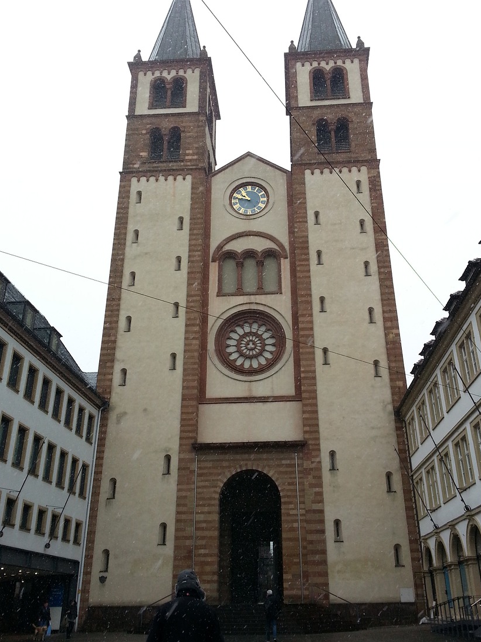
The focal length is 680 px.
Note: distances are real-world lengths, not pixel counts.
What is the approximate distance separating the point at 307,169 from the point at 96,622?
2611 cm

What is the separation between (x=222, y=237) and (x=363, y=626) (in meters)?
21.4

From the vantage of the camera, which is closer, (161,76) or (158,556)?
(158,556)

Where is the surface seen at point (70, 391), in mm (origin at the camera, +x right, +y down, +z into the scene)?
(-7826, 3244, 31386)

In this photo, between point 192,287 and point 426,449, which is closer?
point 426,449

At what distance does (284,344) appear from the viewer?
35.7 m

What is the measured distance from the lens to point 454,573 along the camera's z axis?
81.1 feet

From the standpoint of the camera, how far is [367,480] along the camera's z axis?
31930 millimetres

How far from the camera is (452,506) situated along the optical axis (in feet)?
81.9

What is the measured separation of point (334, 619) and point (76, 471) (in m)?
13.1

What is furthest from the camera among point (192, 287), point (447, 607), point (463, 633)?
point (192, 287)

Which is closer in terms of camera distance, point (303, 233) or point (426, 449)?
point (426, 449)

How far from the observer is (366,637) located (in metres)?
23.1

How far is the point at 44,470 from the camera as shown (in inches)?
1123

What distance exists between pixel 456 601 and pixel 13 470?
16.8 m

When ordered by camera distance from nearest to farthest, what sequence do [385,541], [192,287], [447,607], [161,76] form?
[447,607]
[385,541]
[192,287]
[161,76]

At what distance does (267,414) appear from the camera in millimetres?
33906

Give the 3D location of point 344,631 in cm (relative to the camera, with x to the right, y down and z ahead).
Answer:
(416, 1238, 2718)

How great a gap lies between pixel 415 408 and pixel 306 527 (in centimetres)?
735

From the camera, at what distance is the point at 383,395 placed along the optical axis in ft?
110

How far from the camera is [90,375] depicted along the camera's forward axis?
1716 inches

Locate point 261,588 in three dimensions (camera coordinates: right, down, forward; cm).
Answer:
(203, 2601, 6637)

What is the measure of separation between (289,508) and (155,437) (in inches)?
290
